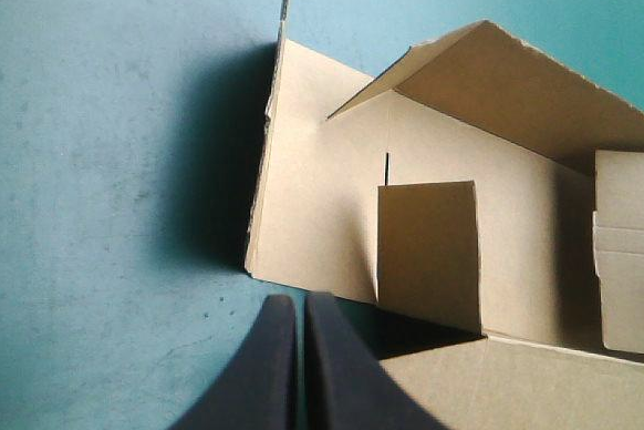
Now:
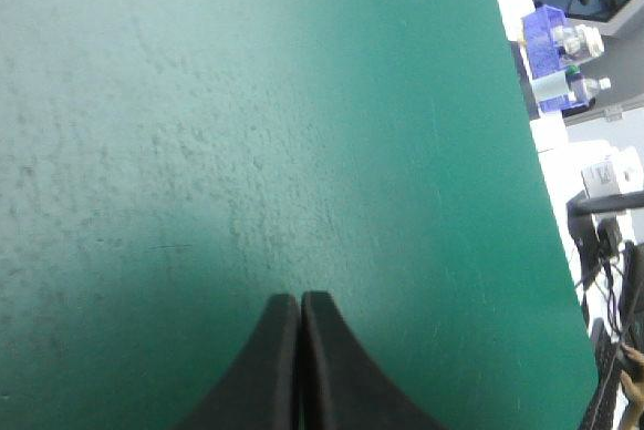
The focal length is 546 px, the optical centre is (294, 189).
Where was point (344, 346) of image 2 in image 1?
on the gripper
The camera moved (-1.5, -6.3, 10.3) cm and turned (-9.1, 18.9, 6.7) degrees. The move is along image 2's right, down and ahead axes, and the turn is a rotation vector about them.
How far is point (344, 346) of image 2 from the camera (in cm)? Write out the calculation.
In image 1: it moves with the camera, so can't triangulate
Estimated depth ≈ 9.4 cm
